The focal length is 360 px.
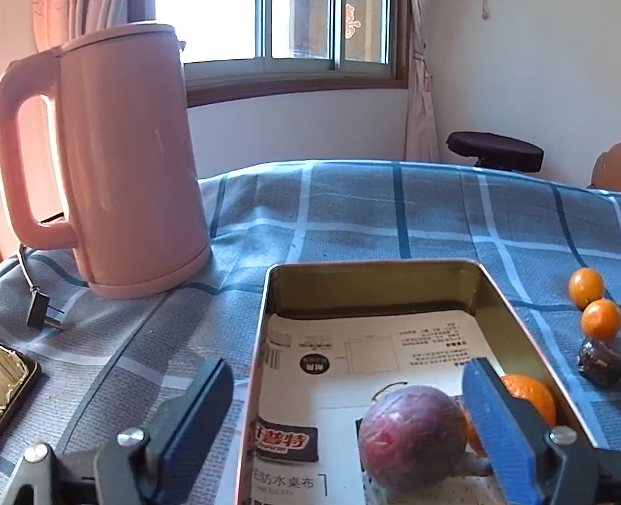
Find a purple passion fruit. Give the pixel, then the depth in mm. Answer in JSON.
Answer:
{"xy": [413, 437], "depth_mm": 115}

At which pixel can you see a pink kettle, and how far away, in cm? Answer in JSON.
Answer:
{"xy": [120, 159], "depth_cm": 26.0}

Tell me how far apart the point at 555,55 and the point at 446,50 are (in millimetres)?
781

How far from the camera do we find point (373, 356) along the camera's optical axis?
0.227 metres

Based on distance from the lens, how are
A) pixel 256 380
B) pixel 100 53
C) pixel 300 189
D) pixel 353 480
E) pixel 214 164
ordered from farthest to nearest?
pixel 214 164
pixel 300 189
pixel 100 53
pixel 256 380
pixel 353 480

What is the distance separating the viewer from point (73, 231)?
0.270m

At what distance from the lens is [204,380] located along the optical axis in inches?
3.82

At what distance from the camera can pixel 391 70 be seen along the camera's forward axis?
208.1 centimetres

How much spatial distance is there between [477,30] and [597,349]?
2.576 meters

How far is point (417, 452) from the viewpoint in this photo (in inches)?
4.49

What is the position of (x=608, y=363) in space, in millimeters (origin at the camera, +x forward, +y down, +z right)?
(168, 71, 192)

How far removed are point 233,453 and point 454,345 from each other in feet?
0.525

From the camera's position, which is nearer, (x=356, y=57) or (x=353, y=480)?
(x=353, y=480)

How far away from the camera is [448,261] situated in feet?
0.807

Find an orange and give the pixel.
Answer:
(531, 396)

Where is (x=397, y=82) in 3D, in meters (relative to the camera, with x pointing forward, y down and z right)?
(2.083, -1.092, 0.534)

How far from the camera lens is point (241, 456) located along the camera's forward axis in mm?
119

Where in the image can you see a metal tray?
(262, 337)

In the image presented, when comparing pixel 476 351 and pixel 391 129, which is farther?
pixel 391 129

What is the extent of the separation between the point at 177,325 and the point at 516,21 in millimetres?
2649

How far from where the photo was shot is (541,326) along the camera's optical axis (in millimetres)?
236
